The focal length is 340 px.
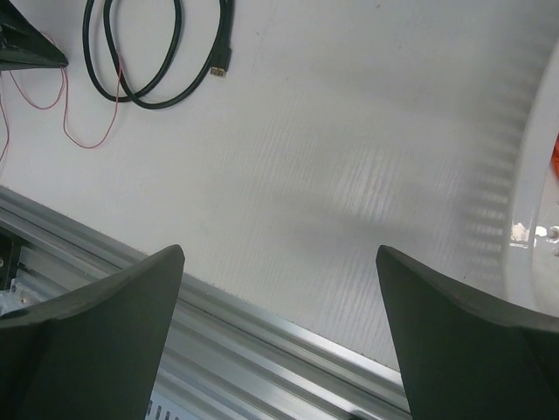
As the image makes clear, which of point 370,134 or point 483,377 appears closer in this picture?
point 483,377

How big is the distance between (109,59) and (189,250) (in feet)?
0.700

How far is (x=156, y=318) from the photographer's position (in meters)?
0.117

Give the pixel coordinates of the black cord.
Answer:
[154,83]

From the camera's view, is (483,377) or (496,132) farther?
(496,132)

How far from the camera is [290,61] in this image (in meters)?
0.280

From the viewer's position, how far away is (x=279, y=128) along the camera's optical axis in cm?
28.6

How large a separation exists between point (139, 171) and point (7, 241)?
8.15 inches

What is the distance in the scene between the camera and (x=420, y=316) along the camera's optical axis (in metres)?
0.103

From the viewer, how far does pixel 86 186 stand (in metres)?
0.367

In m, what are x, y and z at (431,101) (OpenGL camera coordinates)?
(0.109, 0.082, -0.245)

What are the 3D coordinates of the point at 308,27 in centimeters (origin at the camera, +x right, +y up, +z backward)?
(2.3, 15.1, -27.3)

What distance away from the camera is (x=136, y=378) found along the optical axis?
102 mm

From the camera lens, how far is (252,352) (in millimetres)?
306

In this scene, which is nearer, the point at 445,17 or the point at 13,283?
the point at 445,17

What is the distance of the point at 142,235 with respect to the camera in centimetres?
34.3

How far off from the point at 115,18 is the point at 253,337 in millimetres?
341

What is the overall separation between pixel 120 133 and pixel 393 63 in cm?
26.7
